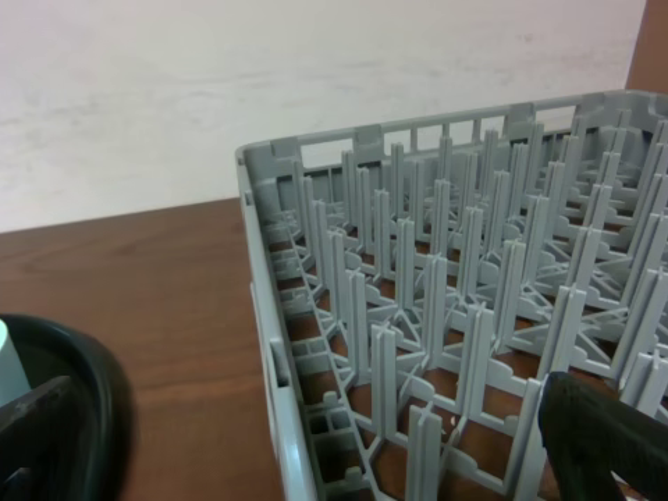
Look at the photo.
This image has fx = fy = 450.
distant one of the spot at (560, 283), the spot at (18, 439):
the spot at (560, 283)
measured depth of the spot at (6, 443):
6.4cm
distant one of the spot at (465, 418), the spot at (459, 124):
the spot at (459, 124)
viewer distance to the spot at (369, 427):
26.9cm
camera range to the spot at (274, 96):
55.2cm
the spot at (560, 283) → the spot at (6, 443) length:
38.1cm
